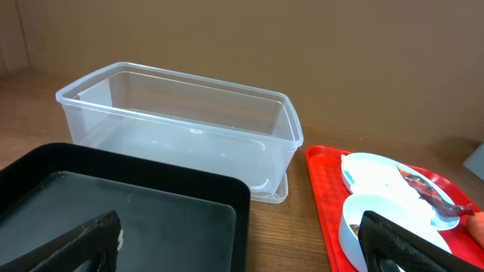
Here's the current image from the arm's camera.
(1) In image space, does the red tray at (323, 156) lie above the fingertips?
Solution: yes
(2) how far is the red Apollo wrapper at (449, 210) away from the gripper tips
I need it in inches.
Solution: 16.8
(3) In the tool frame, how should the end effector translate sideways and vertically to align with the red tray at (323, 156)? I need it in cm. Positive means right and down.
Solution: +16.2, +17.9
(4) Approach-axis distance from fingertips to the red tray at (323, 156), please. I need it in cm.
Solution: 35.4
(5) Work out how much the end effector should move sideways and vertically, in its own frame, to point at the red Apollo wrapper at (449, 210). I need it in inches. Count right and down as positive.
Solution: +12.5, +7.5
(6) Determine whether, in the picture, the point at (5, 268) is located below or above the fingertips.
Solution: below
